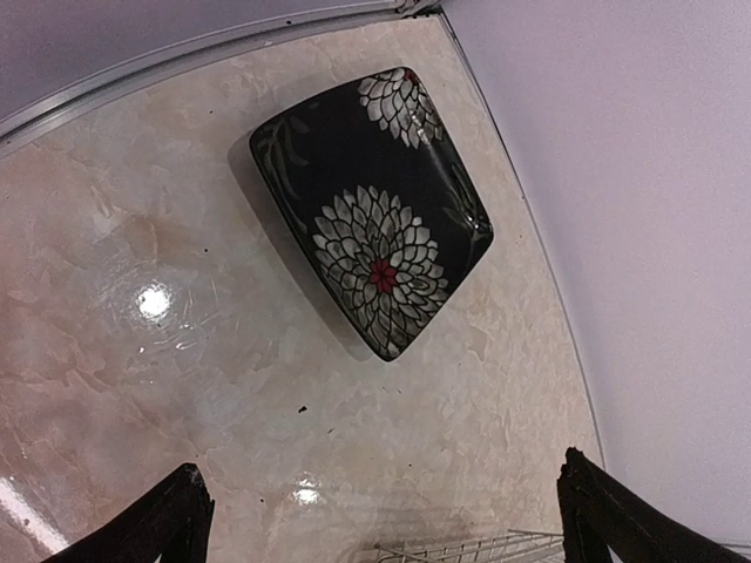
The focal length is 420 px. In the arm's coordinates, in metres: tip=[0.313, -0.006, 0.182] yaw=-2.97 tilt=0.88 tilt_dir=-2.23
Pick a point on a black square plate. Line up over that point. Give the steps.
Black square plate: at (360, 164)
Where the gripper would land: (184, 392)
Gap right in the picture: about 0.130 m
Gap up in the picture: about 0.164 m
Picture right, in the arm's axes = (cos(yaw), sin(yaw)) = (cos(-2.97), sin(-2.97)) = (-0.985, -0.171)
Picture up, in the arm's axes = (-sin(yaw), cos(yaw)) = (0.171, -0.985)
Move = gap right * picture right + gap up * picture up = 0.130 * (-0.985, -0.171) + 0.164 * (0.171, -0.985) = (-0.100, -0.184) m
Target = tip + move = (0.313, -0.006) + (-0.100, -0.184) = (0.213, -0.190) m
Distance to move = sqrt((-0.100)^2 + (-0.184)^2) = 0.209 m
Lined up before moving (within 0.02 m)? 0.209 >= 0.02, so no
